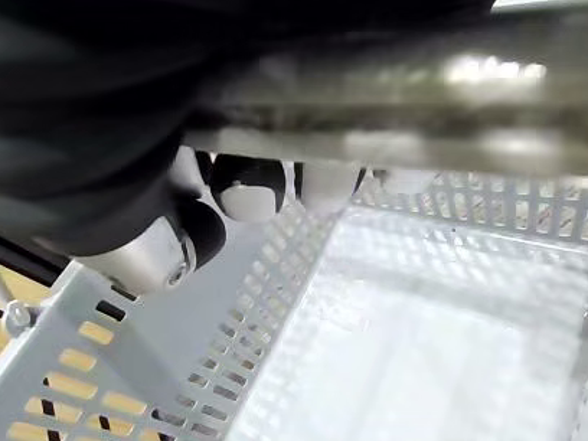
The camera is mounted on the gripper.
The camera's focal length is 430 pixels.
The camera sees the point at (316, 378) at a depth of 13.3 inches.
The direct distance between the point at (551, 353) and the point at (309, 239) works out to 7.0 inches.
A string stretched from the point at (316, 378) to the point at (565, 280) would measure 7.2 inches.
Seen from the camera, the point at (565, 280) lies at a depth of 12.1 inches.
